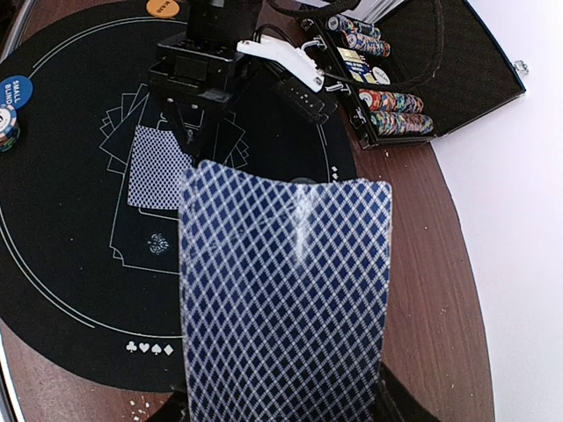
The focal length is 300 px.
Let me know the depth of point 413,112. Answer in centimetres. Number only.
50.4
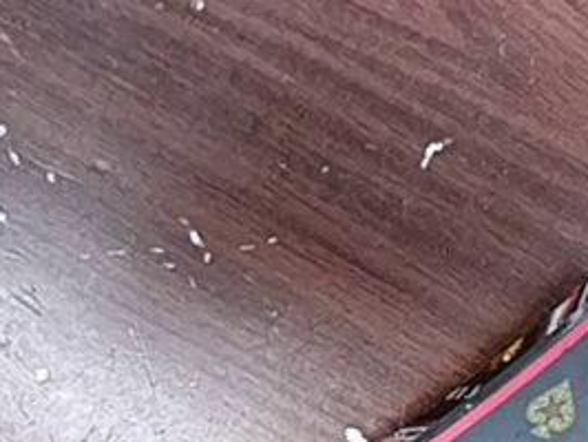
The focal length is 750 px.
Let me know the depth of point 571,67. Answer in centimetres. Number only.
16.4
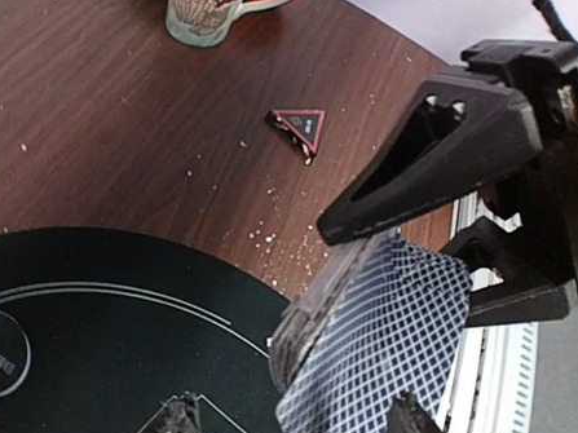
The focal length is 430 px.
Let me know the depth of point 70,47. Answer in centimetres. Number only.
39.3
